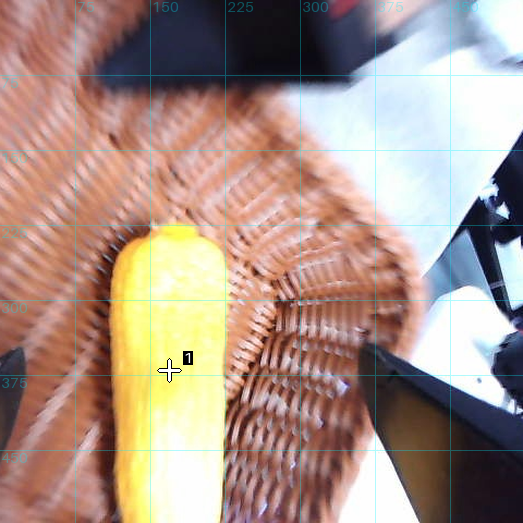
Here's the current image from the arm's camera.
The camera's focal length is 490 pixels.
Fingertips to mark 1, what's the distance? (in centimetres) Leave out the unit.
6

